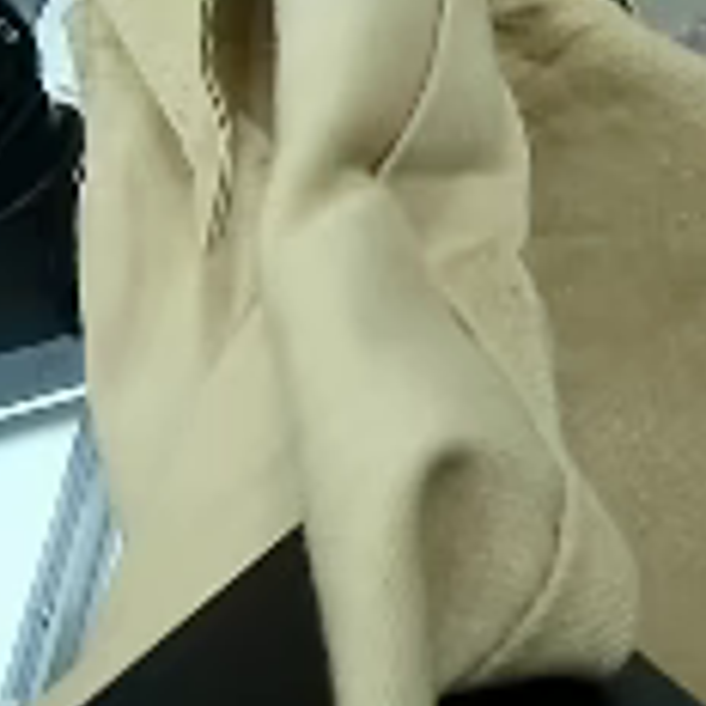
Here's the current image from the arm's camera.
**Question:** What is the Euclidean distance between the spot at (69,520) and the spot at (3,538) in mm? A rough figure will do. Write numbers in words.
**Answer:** Thirty-two millimetres.

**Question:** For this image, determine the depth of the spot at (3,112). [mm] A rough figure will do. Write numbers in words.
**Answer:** Five hundred seventy-four millimetres.

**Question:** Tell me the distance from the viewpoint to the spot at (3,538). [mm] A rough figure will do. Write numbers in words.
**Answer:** Five hundred eighty-five millimetres.

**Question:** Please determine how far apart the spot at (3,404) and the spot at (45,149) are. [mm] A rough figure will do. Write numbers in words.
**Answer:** One hundred eighteen millimetres.

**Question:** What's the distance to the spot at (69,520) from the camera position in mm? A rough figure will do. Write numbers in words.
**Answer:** Five hundred seventy-six millimetres.

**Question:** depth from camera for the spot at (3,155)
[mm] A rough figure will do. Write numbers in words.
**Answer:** Five hundred seventy-nine millimetres.

